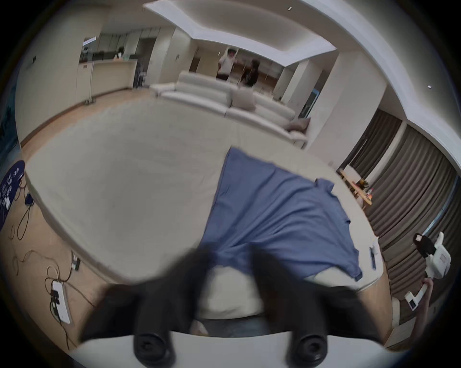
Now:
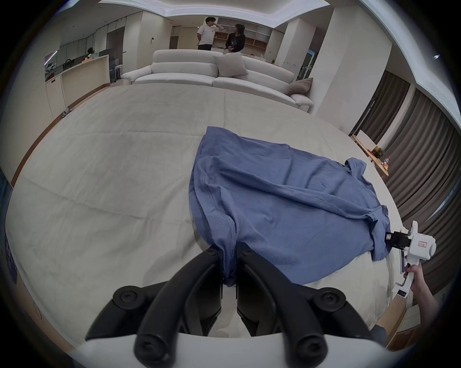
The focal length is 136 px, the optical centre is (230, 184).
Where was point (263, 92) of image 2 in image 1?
[266, 126]
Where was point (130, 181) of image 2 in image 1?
[194, 160]
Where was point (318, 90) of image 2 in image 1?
[313, 128]
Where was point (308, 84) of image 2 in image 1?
[306, 123]
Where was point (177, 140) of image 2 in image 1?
[216, 149]
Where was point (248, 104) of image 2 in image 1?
[254, 136]
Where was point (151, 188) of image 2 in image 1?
[207, 166]
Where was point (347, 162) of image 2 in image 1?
[316, 180]
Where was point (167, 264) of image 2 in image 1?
[217, 194]
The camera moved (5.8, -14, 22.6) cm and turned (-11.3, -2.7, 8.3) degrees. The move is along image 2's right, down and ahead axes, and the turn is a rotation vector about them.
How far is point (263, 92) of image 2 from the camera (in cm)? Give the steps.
In image 1: (266, 126)
Lens distortion: too large to triangulate
Depth by eye ~ 140.5 cm
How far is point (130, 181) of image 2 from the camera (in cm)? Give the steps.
In image 1: (194, 160)
Lens distortion: too large to triangulate
Depth by eye ~ 19.1 cm
